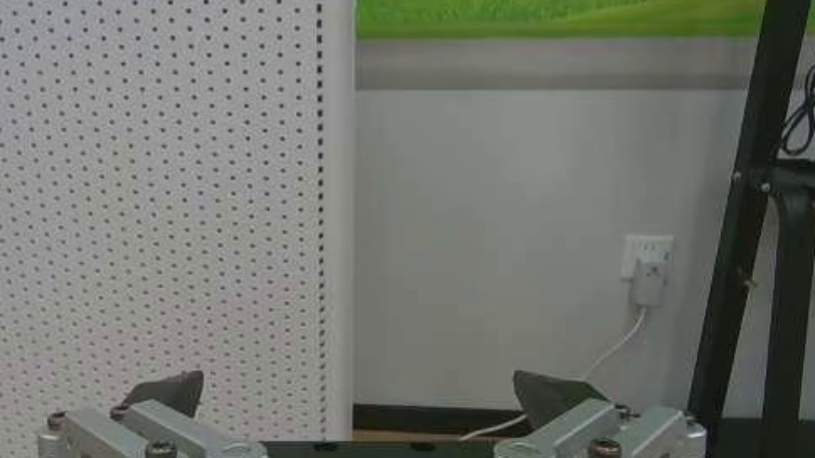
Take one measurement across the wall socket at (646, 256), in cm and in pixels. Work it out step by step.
True size ≈ 8.1 cm
Edges: (623, 256), (671, 256)
Size in the image = 671 - 623 = 48 px
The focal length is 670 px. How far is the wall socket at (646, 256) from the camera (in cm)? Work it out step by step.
Depth = focal length · true size / size in the image = 670 · 8.1 / 48 = 113.1 cm
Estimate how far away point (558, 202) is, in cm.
117.5
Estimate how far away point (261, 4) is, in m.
0.609
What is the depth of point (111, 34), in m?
0.629
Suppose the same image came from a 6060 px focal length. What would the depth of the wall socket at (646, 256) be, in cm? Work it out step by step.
Depth = focal length · true size / size in the image = 6060 · 8.1 / 48 = 1022.6 cm
